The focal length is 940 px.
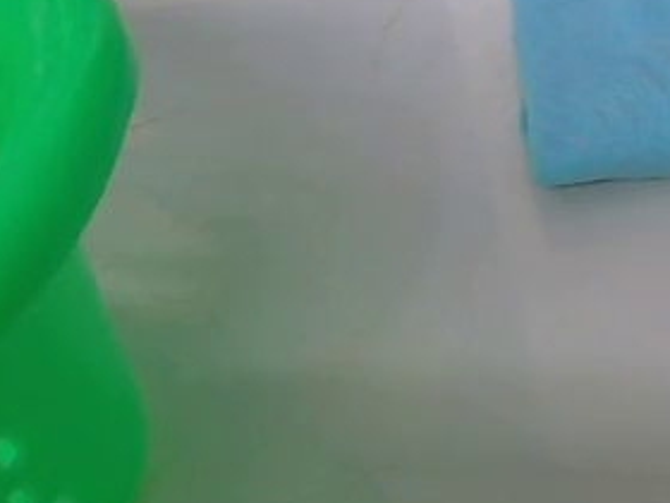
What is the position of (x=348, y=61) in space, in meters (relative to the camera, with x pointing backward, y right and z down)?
(-0.269, 0.004, -0.054)

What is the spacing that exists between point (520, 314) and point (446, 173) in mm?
48

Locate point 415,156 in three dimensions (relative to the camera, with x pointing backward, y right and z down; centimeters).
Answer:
(-23.8, 2.1, -2.4)

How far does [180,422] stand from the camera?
206 millimetres

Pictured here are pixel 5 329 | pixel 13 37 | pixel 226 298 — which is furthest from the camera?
pixel 226 298

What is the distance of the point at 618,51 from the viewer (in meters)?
0.227

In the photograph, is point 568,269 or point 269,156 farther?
point 269,156

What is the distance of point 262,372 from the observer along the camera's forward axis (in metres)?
0.209

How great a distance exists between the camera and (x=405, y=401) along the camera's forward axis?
0.194 m

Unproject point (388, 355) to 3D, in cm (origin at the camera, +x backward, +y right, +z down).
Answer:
(-20.2, 1.2, 2.2)

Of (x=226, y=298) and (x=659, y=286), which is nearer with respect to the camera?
(x=659, y=286)

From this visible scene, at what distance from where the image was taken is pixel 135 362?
0.220m

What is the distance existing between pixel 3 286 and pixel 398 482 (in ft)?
0.315

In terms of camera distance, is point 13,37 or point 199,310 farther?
point 199,310

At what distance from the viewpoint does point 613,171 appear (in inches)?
8.16

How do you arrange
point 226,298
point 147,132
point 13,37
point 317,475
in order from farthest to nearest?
point 147,132 → point 226,298 → point 317,475 → point 13,37

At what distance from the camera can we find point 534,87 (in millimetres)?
222

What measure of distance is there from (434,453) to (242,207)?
8.8 centimetres

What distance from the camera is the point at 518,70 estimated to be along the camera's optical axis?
0.248 m

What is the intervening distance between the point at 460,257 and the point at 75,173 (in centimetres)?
11.1

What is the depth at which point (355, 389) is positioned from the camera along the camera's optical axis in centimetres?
19.9

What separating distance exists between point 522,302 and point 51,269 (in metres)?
0.111

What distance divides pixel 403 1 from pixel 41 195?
0.186m
